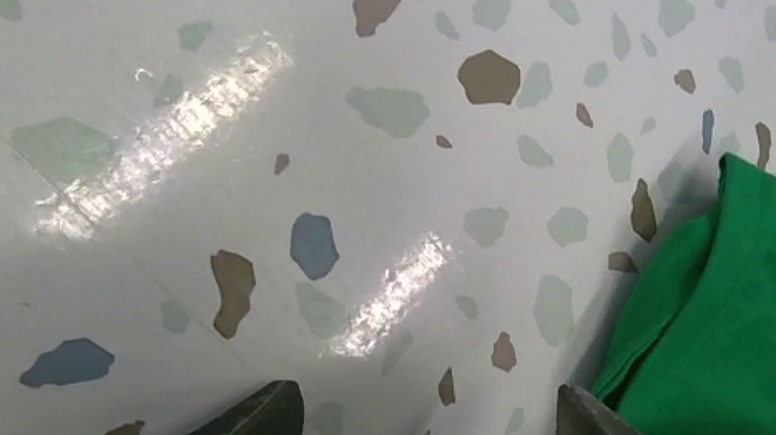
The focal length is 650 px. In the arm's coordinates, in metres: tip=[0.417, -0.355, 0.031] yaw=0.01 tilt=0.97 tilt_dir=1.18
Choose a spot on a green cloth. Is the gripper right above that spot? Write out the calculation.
Green cloth: at (741, 362)
Where the gripper would land: (388, 385)
Gap right in the picture ~ 0.116 m
Gap up in the picture ~ 0.003 m
Picture right, in the arm's axes = (cos(yaw), sin(yaw)) = (cos(0.01), sin(0.01)) = (1.000, 0.010)
Picture up, in the arm's axes = (-sin(yaw), cos(yaw)) = (-0.010, 1.000)
Move = gap right * picture right + gap up * picture up = 0.116 * (1.000, 0.010) + 0.003 * (-0.010, 1.000) = (0.116, 0.004) m
Target = tip + move = (0.417, -0.355) + (0.116, 0.004) = (0.533, -0.351) m
Distance to move = sqrt(0.116**2 + 0.004**2) = 0.116 m
Lined up (within 0.02 m)? 0.116 >= 0.02, so no
